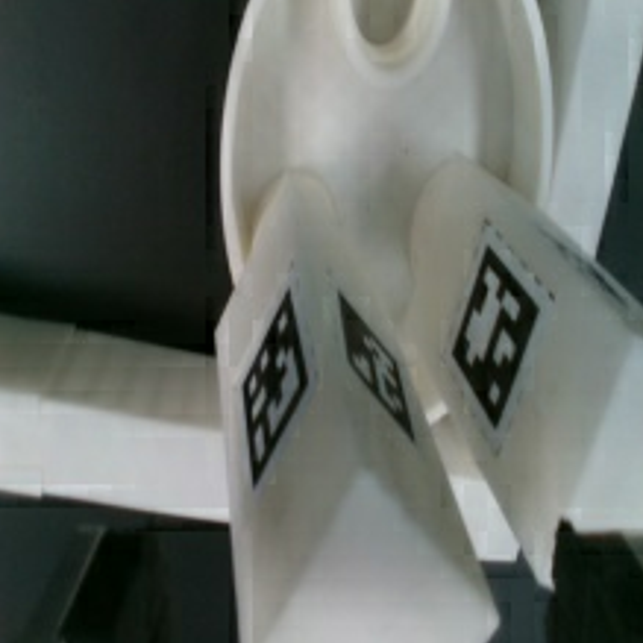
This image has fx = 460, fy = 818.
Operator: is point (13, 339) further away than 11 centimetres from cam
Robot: yep
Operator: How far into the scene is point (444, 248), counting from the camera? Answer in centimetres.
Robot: 14.3 centimetres
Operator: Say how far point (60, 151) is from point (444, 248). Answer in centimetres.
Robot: 12.8 centimetres
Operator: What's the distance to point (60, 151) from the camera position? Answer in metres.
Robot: 0.157 metres
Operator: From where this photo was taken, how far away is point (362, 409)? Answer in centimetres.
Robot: 9.0 centimetres
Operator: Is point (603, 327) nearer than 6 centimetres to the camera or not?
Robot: nope
